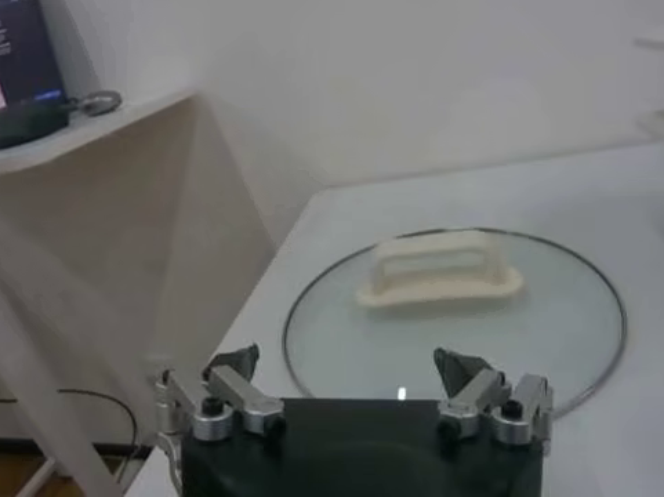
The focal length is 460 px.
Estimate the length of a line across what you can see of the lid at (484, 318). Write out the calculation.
Physical size ≈ 28.7 cm
Edges: (294, 304), (626, 330)
Size in the image = √((626 − 294)² + (330 − 304)²) = 333 px
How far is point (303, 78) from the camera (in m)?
0.684
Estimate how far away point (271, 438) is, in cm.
14.6
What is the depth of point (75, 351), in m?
1.108
